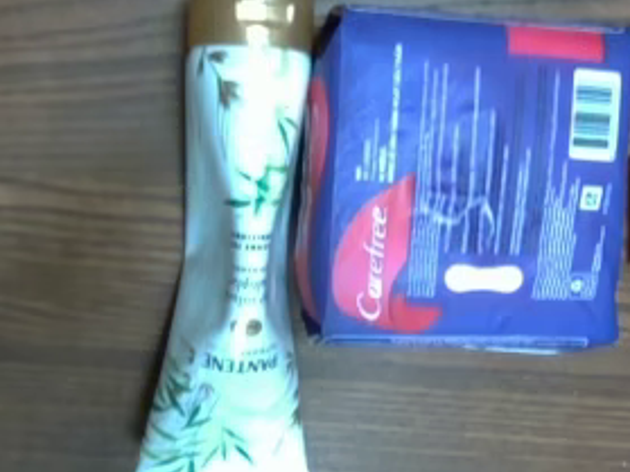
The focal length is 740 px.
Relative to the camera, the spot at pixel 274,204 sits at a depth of 27.3 cm.
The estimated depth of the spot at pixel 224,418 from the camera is 29.4 cm.
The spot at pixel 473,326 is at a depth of 27.9 cm.
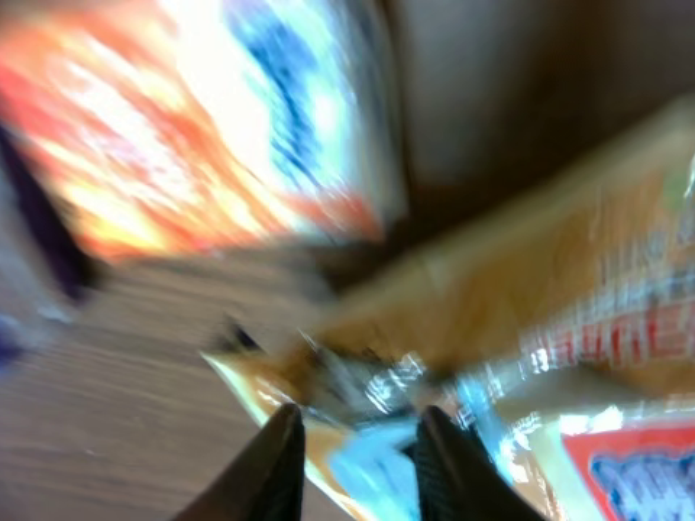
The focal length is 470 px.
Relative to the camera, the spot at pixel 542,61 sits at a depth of 8.5 cm.
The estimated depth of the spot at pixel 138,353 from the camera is 17.3 cm.
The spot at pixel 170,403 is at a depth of 18.4 cm.
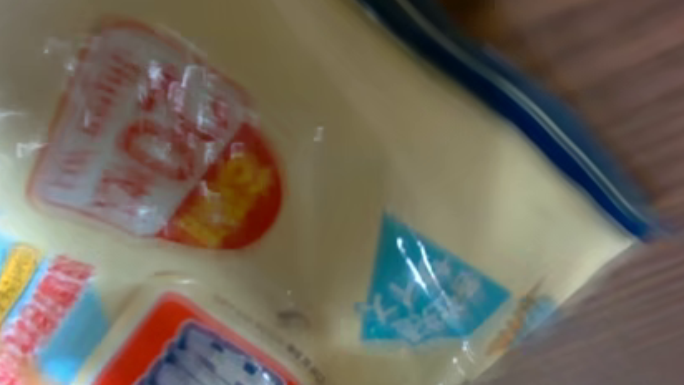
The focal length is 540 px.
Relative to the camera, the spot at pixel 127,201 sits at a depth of 11.5 cm.
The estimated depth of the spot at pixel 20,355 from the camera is 12.3 cm.
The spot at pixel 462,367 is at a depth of 15.2 cm.
